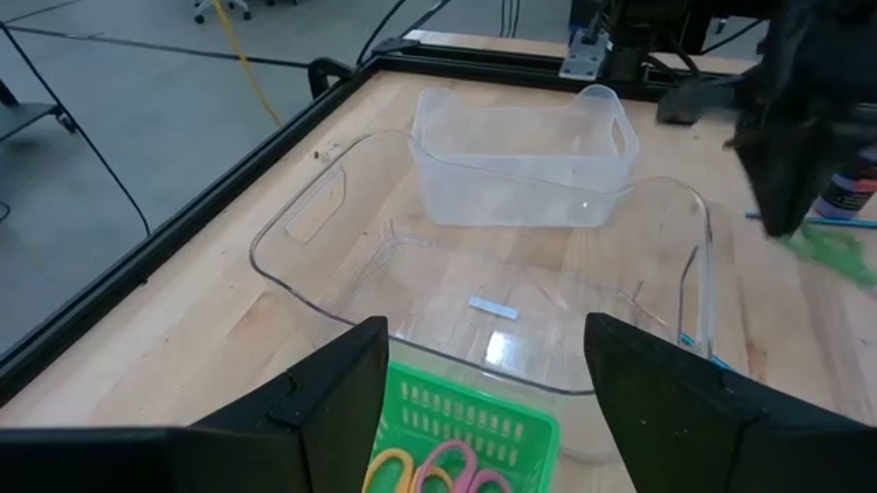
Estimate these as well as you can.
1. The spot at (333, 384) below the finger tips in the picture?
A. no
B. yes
B
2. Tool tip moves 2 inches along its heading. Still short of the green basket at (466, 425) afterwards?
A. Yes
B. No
A
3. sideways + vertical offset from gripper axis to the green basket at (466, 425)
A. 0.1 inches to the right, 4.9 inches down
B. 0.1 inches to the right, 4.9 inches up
A
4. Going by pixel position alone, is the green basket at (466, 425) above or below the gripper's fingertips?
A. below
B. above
A
